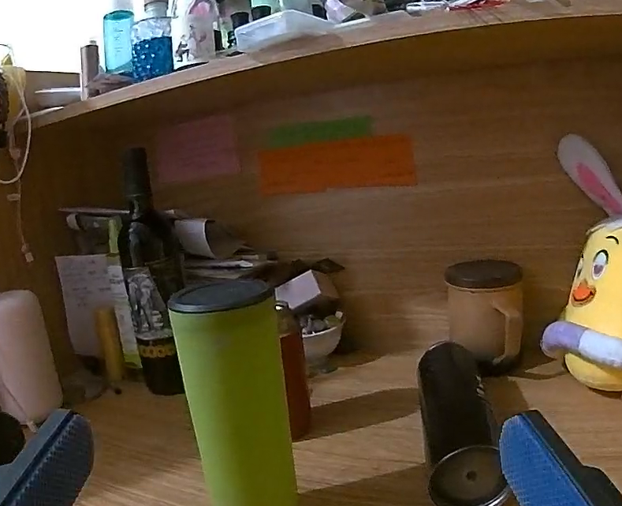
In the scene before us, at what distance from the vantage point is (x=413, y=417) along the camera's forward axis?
1.498 feet

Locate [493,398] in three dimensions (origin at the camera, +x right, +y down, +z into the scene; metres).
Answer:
(0.192, 0.149, 0.467)

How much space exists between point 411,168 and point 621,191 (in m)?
0.27

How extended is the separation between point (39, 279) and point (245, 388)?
18.27 inches

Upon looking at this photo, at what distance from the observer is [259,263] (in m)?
0.61

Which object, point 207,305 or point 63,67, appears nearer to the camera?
point 207,305

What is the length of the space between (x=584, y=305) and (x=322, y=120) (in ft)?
1.28

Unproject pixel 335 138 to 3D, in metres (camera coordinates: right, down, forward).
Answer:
(0.032, -0.148, 0.620)

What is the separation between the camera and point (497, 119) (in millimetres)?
536

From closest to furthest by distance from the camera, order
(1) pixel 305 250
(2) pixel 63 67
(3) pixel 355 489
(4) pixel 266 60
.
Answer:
(3) pixel 355 489, (4) pixel 266 60, (1) pixel 305 250, (2) pixel 63 67

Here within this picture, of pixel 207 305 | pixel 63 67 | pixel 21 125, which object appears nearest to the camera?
pixel 207 305

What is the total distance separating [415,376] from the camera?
54.9 centimetres

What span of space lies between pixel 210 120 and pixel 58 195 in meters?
0.25

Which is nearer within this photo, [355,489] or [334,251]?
[355,489]

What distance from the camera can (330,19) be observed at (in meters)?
0.40

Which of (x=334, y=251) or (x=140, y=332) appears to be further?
(x=334, y=251)

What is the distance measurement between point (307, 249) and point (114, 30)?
16.03 inches

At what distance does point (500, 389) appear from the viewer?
48.0 cm

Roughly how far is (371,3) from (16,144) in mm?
475

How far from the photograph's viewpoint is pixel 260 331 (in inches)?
10.86

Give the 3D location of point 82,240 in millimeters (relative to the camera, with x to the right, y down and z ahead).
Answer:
(-328, -21, 646)

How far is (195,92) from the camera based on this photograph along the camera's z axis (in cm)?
49.5

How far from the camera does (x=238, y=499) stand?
288mm
